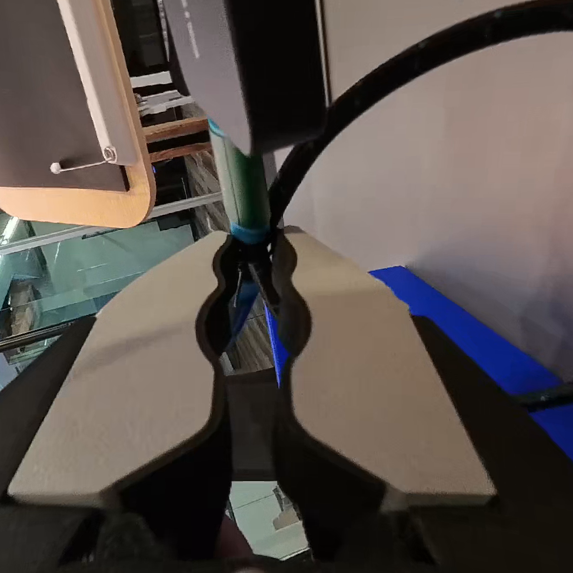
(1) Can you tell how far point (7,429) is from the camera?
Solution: around 6.9 cm
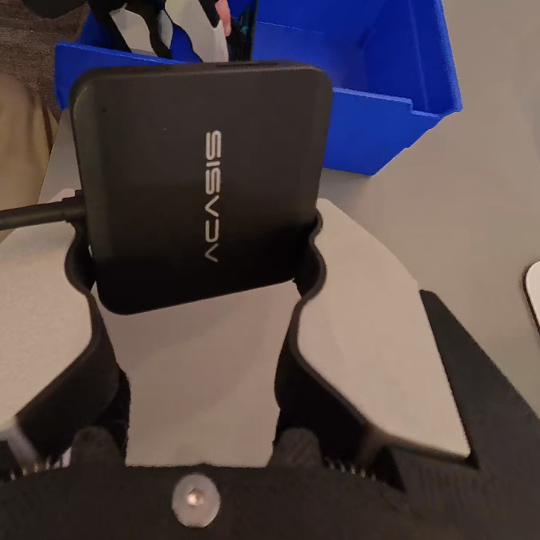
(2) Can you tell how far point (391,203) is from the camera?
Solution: around 37.9 cm
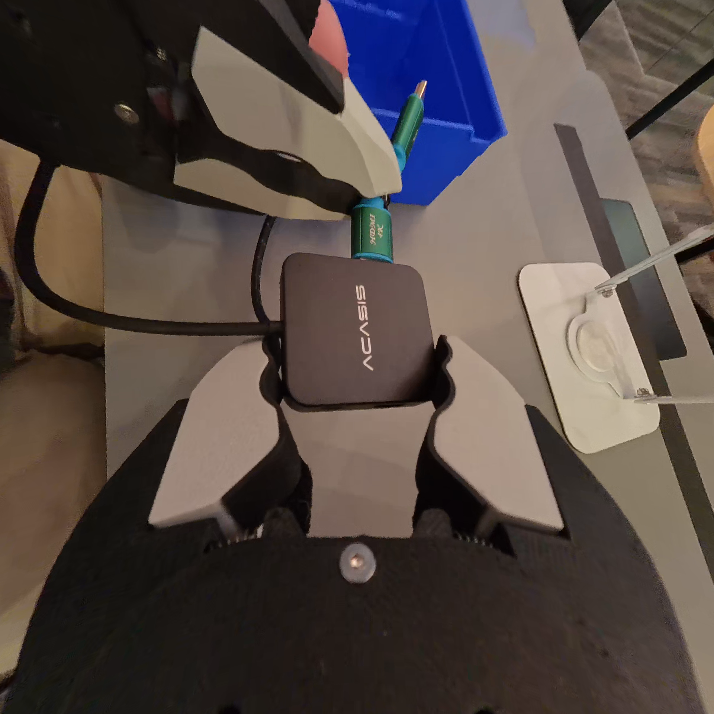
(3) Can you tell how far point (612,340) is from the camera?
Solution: around 37.2 cm
